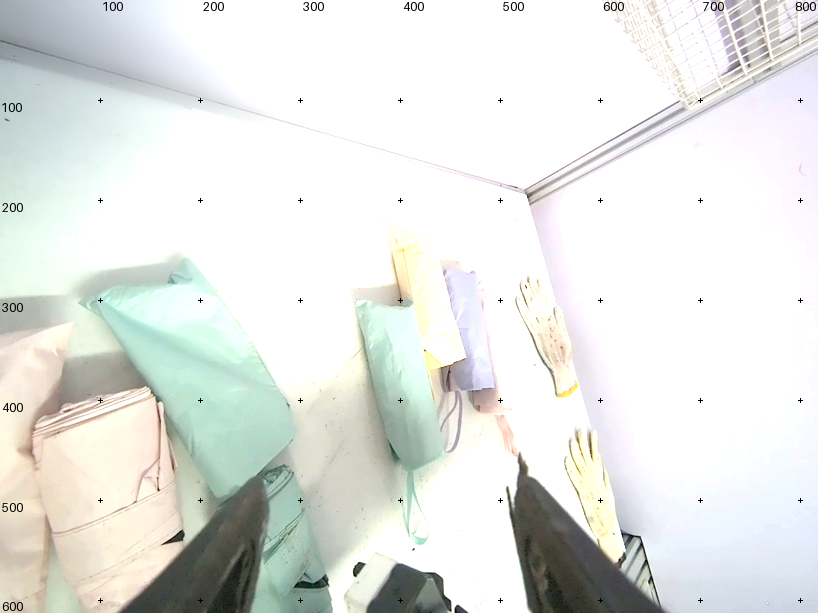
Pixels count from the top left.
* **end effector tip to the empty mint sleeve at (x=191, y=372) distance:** 9.7 inches
